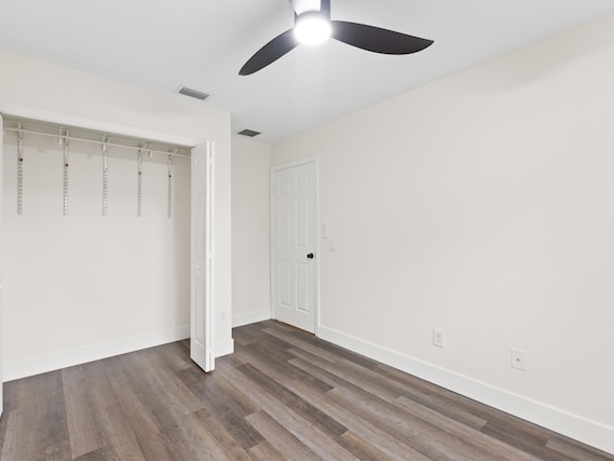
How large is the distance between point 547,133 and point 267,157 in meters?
3.18

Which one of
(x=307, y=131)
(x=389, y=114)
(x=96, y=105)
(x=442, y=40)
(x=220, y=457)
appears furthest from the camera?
(x=307, y=131)

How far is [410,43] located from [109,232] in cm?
293

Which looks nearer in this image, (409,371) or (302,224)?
(409,371)

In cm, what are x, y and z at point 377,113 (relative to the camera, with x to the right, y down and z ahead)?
(68, -114, 311)

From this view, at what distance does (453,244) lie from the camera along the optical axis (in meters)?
2.55

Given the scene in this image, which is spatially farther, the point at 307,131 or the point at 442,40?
the point at 307,131

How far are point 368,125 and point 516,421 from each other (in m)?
2.65

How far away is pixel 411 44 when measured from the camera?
155 centimetres

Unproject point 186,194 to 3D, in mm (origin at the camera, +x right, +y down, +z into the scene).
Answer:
(-1356, -398, 3475)

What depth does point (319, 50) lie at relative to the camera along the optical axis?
86.2 inches

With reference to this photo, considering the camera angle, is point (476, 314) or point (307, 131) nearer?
point (476, 314)

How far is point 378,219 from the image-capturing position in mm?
3086

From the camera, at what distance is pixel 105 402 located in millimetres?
2241

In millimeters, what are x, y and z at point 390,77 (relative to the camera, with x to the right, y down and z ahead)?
(669, -1243, 2583)

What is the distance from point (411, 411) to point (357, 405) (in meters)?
0.37

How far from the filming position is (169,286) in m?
3.36

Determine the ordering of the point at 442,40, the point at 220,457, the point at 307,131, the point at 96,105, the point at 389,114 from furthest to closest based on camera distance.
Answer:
the point at 307,131 → the point at 389,114 → the point at 96,105 → the point at 442,40 → the point at 220,457

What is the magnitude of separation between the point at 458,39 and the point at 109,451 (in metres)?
3.29

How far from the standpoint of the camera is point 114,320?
9.81ft

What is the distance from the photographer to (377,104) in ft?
10.2

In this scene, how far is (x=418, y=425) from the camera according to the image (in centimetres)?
206

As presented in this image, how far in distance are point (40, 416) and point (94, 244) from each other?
1.40 meters
